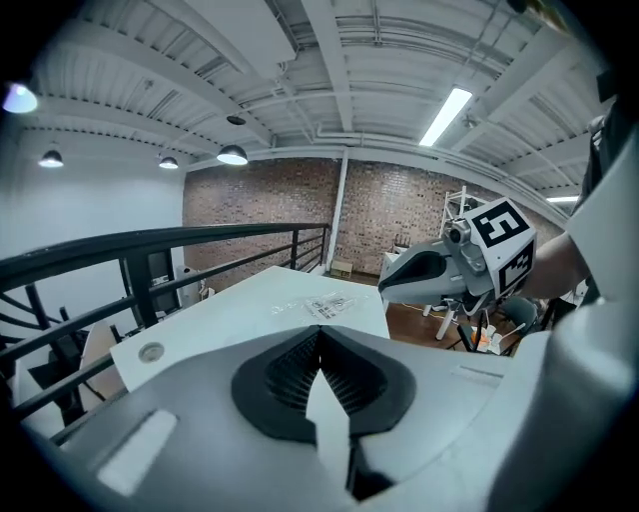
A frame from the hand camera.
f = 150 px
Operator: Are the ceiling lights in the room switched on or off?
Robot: Switched on
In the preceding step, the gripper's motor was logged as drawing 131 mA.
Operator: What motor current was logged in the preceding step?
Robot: The motor current logged in the preceding step was 131 mA.
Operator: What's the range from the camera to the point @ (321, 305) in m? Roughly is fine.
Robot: 0.5 meters
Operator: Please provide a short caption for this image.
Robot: Hand-held gripper view of an industrial-style workspace
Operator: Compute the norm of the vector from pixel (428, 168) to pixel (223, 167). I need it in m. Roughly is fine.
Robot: 5.2 meters
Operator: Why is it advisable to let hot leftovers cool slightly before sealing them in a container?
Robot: Cooling them slightly allows steam to escape, which reduces condensation inside the container.
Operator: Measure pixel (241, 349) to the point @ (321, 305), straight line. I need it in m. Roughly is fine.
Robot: 0.5 meters
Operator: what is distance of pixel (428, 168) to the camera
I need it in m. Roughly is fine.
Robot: 2.4 meters
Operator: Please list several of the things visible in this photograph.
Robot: Grippers, white table, black railing, brick wall, ceiling lights
